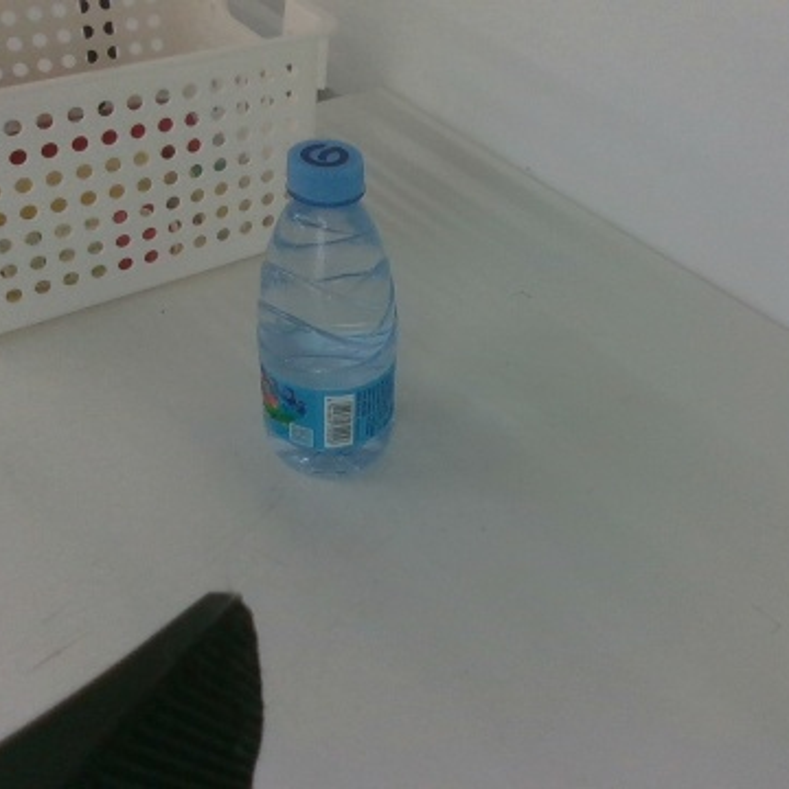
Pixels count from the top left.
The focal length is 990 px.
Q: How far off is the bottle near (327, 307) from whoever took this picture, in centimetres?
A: 42.8 centimetres
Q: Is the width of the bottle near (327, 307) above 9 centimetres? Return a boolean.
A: false
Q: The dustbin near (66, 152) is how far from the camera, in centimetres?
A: 49.9 centimetres
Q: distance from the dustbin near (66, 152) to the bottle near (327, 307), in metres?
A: 0.180 metres
